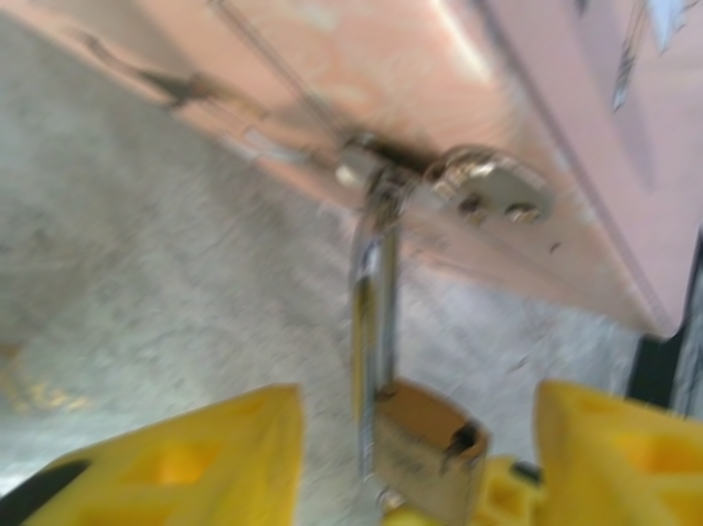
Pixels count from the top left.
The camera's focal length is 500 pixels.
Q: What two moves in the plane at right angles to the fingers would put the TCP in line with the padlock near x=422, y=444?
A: right 0.1 cm, down 1.2 cm
